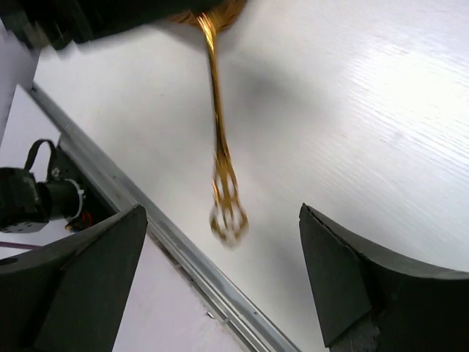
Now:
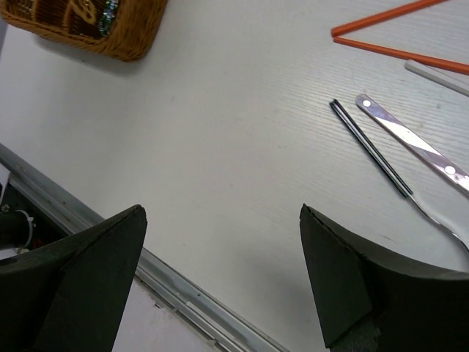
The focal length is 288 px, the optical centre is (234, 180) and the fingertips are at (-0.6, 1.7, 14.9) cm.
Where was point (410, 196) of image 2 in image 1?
out of view
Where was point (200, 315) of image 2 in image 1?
[253, 333]
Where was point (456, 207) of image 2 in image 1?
out of view
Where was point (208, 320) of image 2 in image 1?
[261, 339]
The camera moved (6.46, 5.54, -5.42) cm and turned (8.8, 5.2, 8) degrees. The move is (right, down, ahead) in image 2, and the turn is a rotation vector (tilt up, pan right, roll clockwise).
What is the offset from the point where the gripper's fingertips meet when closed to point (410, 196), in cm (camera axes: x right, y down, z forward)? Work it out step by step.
In image 1: out of view, so can't triangulate
Estimated depth: about 25.5 cm
Right of the camera = (x - centre x) * depth / focal length = (410 - 234) * 25.5 / 288 = 15.6 cm
Down from the camera = (y - centre y) * depth / focal length = (196 - 180) * 25.5 / 288 = 1.4 cm
From the fingertips = (right, down, depth) - fingertips = (15.6, 1.4, 25.5) - (-0.6, 1.7, 14.9) = (16.2, -0.3, 10.6) cm
Between the fingers? no
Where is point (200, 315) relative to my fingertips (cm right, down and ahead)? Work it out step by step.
In image 1: (253, 333)
Lens distortion: small
Corrected for the turn = (253, 333) rotated by (-8.8, -5.2, -8) degrees = (254, 391)
Disparity in y = 391 - 315 = 76 px
Pixels from centre = 391 - 180 = 211 px
Depth = (focal length * move down - pixels from centre * move ahead) / disparity = (288 * 5.54 - 211 * (-5.42)) / 76 = (1595.52 - (-1143.62)) / 76 = 2739.14 / 76 = 36.0 cm
Right of the camera: about -4.3 cm
Down from the camera: about 17.1 cm
From the fingertips = (right, down, depth) - fingertips = (-4.3, 17.1, 36.0) - (-0.6, 1.7, 14.9) = (-3.7, 15.4, 21.1) cm
Between the fingers? no
